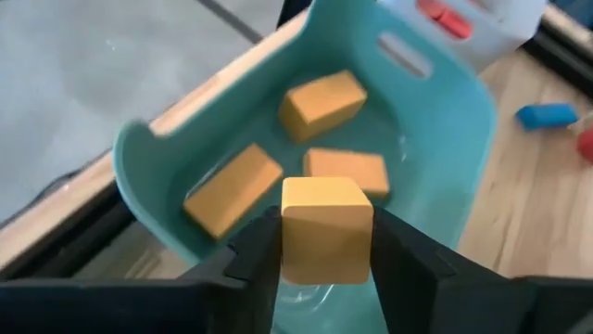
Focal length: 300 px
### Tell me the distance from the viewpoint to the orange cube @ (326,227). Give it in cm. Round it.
9

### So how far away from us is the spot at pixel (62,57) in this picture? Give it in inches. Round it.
44

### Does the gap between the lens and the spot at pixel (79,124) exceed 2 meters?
no

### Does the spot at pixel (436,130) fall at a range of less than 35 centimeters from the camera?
yes

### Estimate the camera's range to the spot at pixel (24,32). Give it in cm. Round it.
111

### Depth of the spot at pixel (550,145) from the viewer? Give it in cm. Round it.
33

